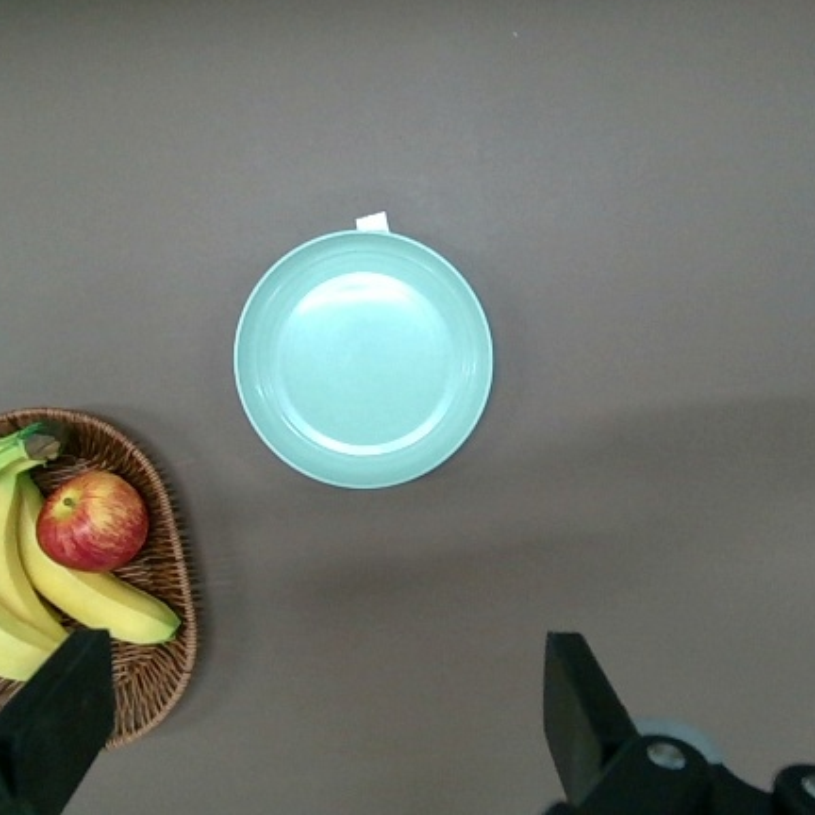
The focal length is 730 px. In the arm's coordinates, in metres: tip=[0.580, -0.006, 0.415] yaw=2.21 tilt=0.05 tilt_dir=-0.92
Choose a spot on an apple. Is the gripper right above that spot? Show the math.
Apple: at (93, 523)
Spot straight below the gripper: (392, 402)
Offset right in the image ≈ -0.217 m
Offset up in the image ≈ -0.077 m
Image right, in the arm's axes = (cos(yaw), sin(yaw)) = (cos(2.21), sin(2.21)) = (-0.597, 0.803)
Image up, in the arm's axes = (-sin(yaw), cos(yaw)) = (-0.803, -0.597)
Move = offset right × image right + offset up × image up = -0.217 × (-0.597, 0.803) + (-0.077) × (-0.803, -0.597) = (0.191, -0.128) m
Goal = tip + move = (0.580, -0.006) + (0.191, -0.128) = (0.771, -0.134) m
Distance to move = √(0.191² + (-0.128)²) = 0.230 m
Lined up (within 0.02 m)? 0.230 ≥ 0.02, so no
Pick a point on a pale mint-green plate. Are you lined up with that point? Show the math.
Pale mint-green plate: at (361, 348)
Spot straight below the gripper: (392, 402)
Offset right in the image ≈ -0.023 m
Offset up in the image ≈ 0.043 m
Image right, in the arm's axes = (cos(yaw), sin(yaw)) = (cos(2.21), sin(2.21)) = (-0.597, 0.803)
Image up, in the arm's axes = (-sin(yaw), cos(yaw)) = (-0.803, -0.597)
Move = offset right × image right + offset up × image up = -0.023 × (-0.597, 0.803) + 0.043 × (-0.803, -0.597) = (-0.021, -0.044) m
Goal = tip + move = (0.580, -0.006) + (-0.021, -0.044) = (0.559, -0.050) m
Distance to move = √((-0.021)² + (-0.044)²) = 0.049 m
Lined up (within 0.02 m)? 0.049 ≥ 0.02, so no
